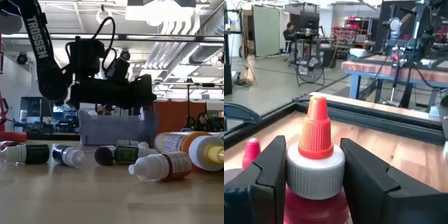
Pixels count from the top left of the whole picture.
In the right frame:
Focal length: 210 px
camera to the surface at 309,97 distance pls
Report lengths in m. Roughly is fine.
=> 0.54 m
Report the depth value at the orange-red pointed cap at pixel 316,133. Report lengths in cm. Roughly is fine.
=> 9 cm
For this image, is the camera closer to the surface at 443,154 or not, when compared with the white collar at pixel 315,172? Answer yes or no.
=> no
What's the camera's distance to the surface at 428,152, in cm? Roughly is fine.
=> 39 cm
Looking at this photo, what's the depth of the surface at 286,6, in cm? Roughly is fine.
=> 525 cm
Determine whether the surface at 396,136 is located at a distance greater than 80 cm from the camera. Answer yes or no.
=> no
